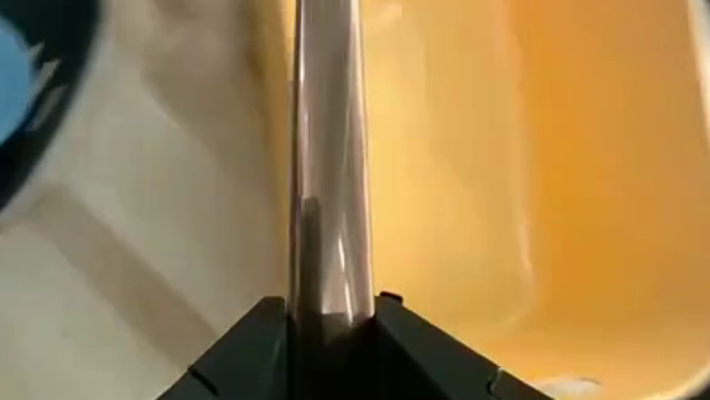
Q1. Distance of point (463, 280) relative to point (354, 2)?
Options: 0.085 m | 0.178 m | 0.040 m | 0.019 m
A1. 0.178 m

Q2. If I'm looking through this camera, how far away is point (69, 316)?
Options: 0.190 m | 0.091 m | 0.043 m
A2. 0.190 m

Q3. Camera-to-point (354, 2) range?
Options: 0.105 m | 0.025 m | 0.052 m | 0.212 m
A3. 0.105 m

